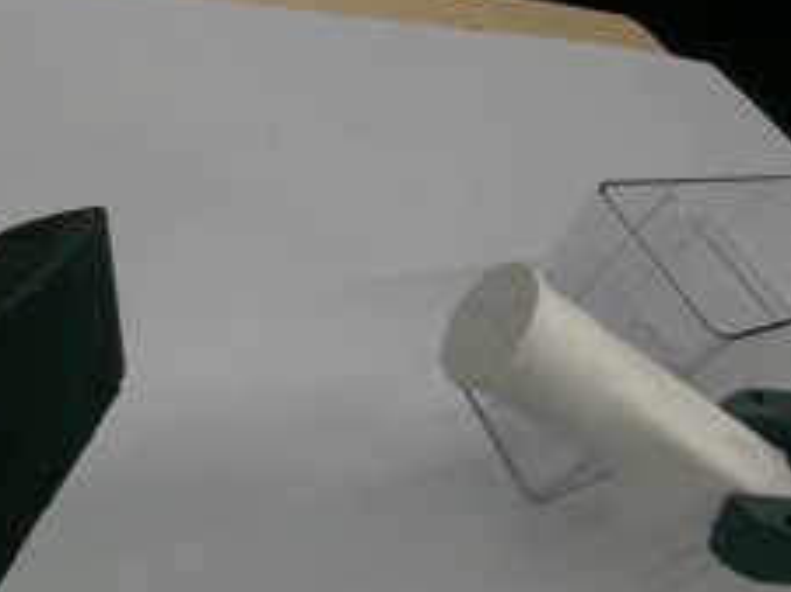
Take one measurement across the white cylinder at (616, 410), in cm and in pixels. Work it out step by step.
Actual span ≈ 2.3 cm
Opposite edges: (586, 451), (653, 361)
Span in the image = √((653 − 586)² + (451 − 361)²) = 112 px
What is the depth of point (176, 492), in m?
0.221
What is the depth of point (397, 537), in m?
0.240
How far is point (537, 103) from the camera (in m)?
0.484
